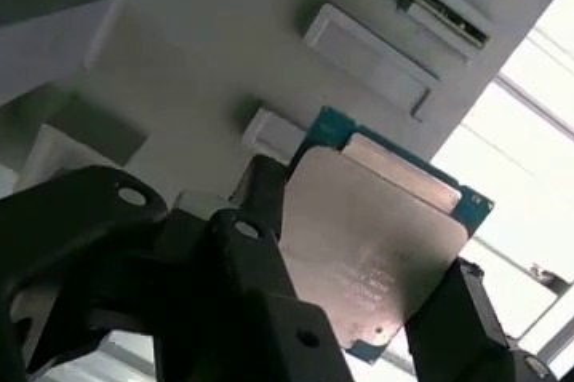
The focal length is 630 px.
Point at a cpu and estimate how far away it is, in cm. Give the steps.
Pixel: (371, 243)
Endpoints: (287, 182), (434, 287)
Size in the image = sqrt((434 - 287)^2 + (287 - 182)^2) = 181 px
Physical size ≈ 4.2 cm
Depth = focal length * physical size / size in the image = 630 * 4.2 / 181 = 14.6 cm
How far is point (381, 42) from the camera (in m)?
0.24
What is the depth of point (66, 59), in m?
0.23
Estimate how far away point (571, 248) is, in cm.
30.1
